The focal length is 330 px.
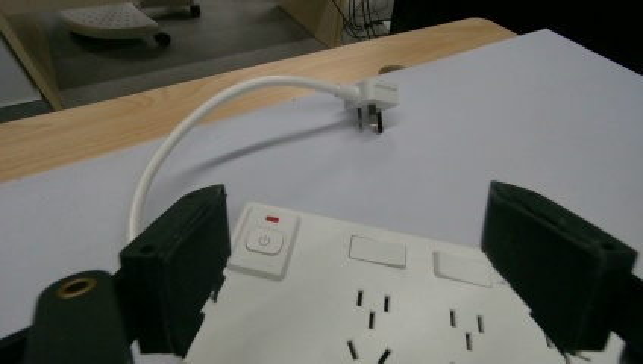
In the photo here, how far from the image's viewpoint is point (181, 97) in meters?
0.313

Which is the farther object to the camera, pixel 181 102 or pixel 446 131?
pixel 181 102

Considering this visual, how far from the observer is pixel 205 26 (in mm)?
1699

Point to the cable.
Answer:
(191,117)

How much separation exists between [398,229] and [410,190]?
0.120 feet

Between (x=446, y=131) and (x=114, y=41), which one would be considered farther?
(x=114, y=41)

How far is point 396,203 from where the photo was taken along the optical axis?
0.226 metres

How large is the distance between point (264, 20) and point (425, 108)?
5.762ft

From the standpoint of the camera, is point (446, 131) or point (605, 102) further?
point (605, 102)

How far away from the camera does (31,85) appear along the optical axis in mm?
1119

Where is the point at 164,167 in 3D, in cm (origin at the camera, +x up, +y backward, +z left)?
(1.0, -22.8, 10.9)

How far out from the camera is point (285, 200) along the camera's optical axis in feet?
0.718

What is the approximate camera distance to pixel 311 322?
14.6 centimetres

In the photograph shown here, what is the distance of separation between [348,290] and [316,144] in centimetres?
12.9

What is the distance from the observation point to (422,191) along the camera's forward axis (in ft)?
0.772

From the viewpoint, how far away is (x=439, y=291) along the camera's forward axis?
6.31 inches

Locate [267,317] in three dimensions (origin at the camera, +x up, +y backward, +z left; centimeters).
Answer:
(-6.0, -14.6, 2.4)

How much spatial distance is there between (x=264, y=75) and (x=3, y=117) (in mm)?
1241
